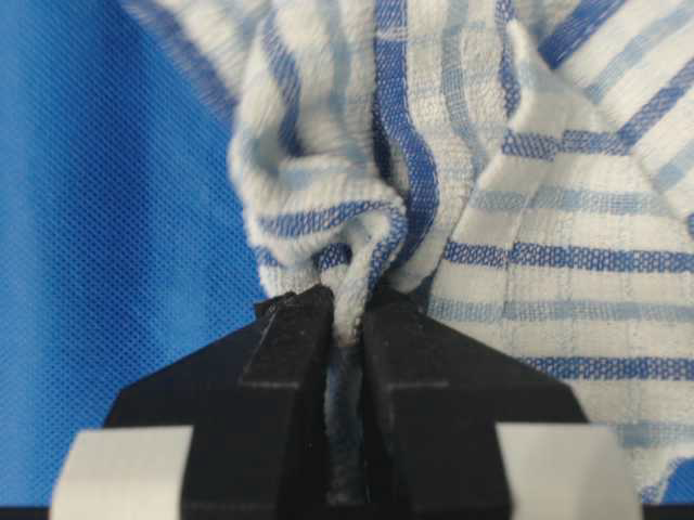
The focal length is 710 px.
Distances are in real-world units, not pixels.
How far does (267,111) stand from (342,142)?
1.8 cm

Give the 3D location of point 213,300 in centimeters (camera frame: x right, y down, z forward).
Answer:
(-3.2, 0.8, 17.7)

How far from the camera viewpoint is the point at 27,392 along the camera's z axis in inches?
6.92

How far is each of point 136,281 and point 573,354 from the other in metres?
0.108

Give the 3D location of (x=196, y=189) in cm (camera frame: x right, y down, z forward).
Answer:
(-3.6, -2.0, 17.5)

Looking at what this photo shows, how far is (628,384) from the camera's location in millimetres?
166

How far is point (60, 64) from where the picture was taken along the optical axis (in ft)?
0.564

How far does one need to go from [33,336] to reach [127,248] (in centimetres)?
3.2

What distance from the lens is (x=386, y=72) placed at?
0.529 ft

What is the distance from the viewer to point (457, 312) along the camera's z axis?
0.164 meters

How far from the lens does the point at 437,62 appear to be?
161 millimetres

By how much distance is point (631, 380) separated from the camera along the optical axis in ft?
0.543

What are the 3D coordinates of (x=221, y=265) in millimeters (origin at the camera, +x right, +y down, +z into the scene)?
(-30, -1, 175)

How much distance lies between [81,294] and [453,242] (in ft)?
0.304

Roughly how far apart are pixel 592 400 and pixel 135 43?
0.139 m

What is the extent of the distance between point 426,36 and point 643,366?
92 mm

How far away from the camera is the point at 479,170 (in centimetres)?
16.2

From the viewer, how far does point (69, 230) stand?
17.5 centimetres
